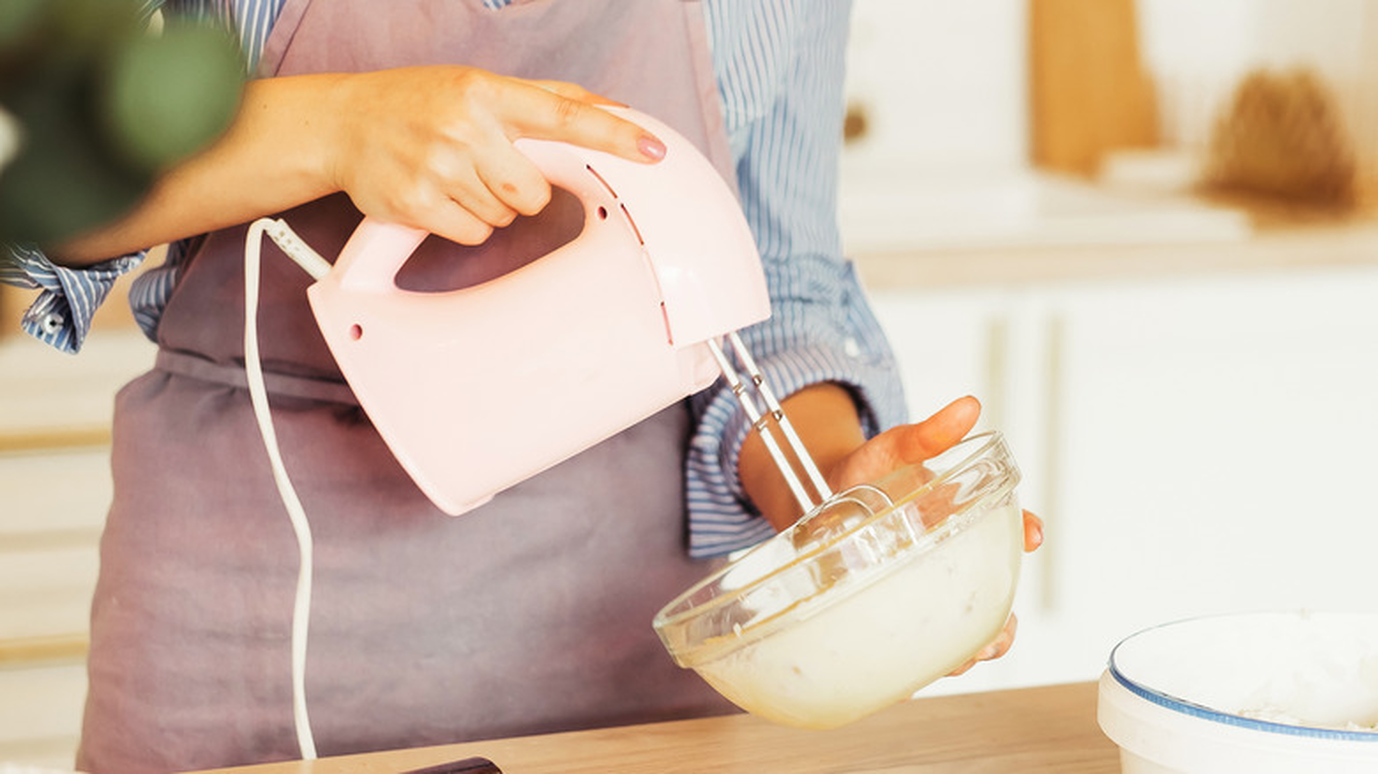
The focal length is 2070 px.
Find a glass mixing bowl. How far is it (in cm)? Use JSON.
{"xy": [863, 592], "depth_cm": 82.5}
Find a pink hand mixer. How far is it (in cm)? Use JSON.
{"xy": [536, 336], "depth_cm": 91.4}
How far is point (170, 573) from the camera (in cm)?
113.7
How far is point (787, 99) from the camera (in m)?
1.214
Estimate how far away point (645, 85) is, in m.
1.112
